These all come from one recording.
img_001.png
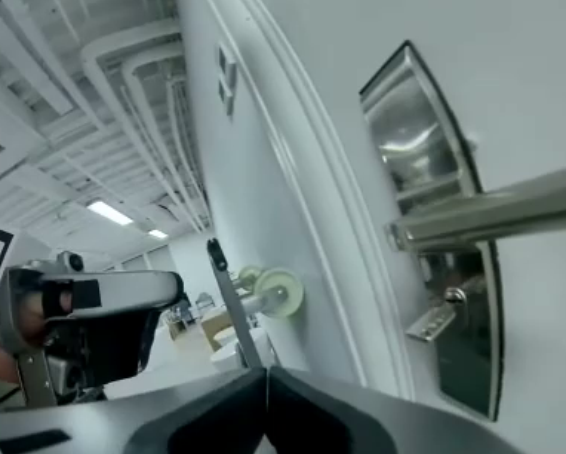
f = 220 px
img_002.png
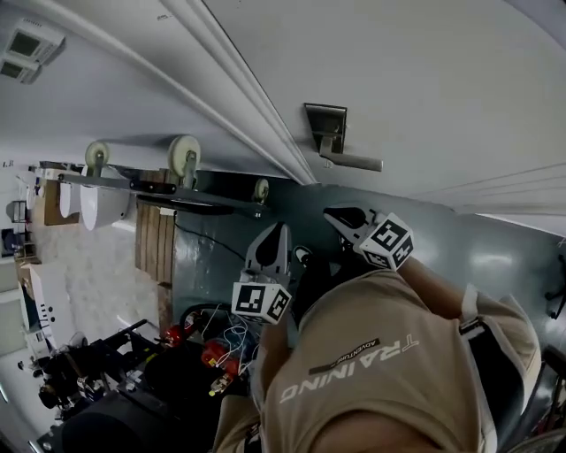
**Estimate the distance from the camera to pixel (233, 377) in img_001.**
87 millimetres

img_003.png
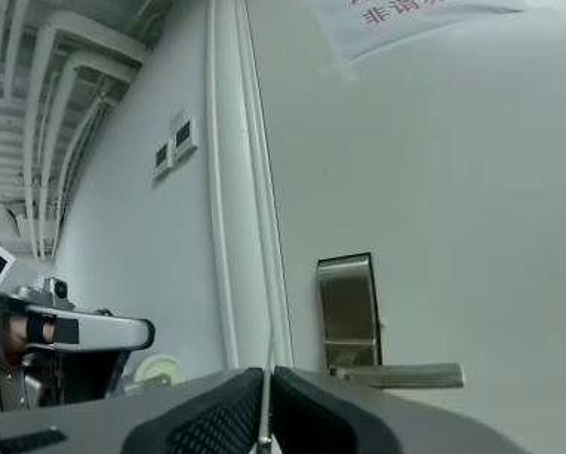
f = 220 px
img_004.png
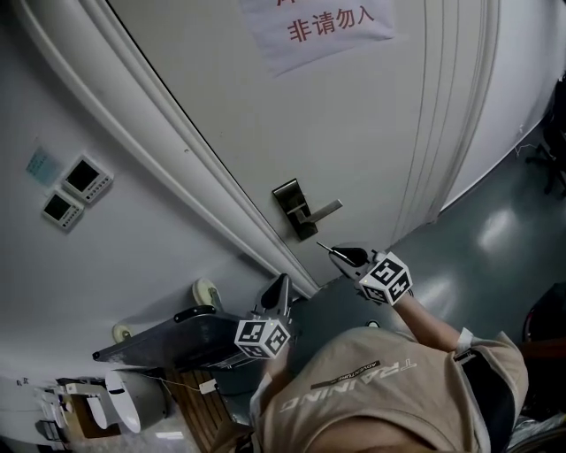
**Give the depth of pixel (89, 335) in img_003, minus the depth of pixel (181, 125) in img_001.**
-1704 millimetres

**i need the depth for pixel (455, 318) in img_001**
155 millimetres

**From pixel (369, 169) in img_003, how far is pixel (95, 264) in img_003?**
1339 millimetres

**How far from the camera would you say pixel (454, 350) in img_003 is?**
190 millimetres

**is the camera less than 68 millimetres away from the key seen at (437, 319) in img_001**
no

